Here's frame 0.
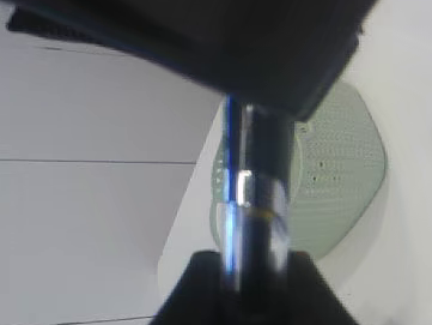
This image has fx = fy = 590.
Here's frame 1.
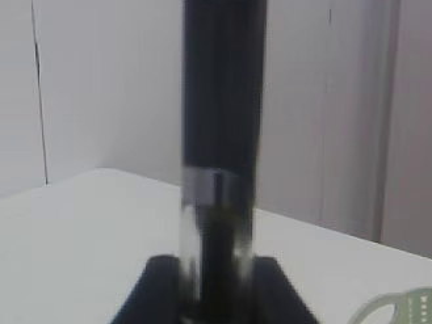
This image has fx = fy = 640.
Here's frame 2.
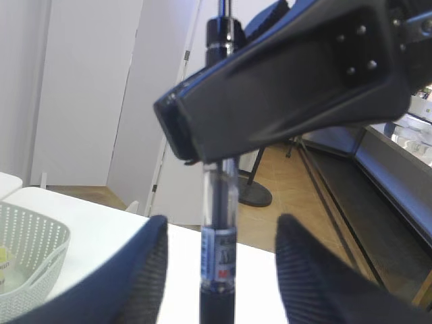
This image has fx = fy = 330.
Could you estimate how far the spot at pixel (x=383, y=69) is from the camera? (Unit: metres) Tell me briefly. Maybe 0.103 m.
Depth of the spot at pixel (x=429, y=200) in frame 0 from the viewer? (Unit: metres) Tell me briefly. Around 0.460 m.
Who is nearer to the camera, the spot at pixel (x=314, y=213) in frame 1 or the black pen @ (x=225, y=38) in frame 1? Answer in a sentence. The closer one is the black pen @ (x=225, y=38) in frame 1.
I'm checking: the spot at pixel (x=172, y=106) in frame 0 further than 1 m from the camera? yes
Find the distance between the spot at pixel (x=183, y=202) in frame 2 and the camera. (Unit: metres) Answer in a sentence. I'd say 1.793 m.
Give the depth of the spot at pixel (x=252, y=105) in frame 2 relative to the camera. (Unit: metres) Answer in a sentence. Its depth is about 0.104 m.
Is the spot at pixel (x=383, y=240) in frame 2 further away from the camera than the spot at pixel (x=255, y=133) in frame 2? yes
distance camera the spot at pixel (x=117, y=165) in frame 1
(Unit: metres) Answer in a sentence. The depth is 1.027 m.
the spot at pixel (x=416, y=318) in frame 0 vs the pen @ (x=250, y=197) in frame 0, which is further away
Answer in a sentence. The spot at pixel (x=416, y=318) in frame 0 is the more distant one.
